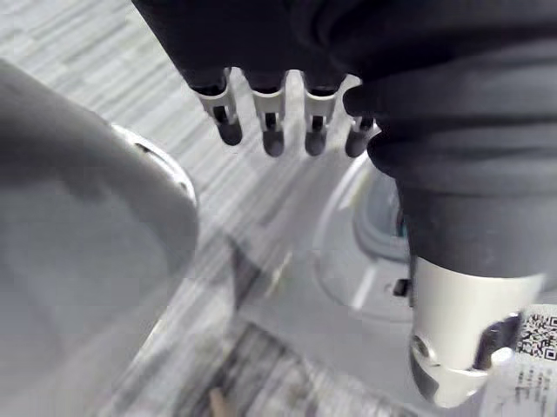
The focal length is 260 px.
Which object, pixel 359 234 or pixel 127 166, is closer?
pixel 127 166

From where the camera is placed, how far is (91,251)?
0.430ft

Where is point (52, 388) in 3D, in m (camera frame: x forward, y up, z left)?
(0.124, -0.085, 0.114)

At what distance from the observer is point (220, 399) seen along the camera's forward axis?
500 millimetres

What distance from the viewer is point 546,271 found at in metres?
0.050

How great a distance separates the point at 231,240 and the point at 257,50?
518 millimetres

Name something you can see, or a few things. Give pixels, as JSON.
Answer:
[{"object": "grey floor", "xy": [52, 35]}]

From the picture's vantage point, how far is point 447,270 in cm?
6.0

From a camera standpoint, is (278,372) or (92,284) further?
(278,372)

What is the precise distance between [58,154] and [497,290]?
0.570 ft

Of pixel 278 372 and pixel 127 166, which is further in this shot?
pixel 278 372

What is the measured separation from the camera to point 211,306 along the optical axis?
532 millimetres

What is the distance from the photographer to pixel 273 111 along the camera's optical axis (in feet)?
0.499

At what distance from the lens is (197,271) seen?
53.9 cm

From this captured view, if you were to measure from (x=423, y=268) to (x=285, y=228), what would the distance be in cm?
56.8

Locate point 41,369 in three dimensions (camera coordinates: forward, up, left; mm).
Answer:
(115, -70, 110)

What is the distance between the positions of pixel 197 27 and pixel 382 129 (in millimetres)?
61

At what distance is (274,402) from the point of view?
20.91 inches
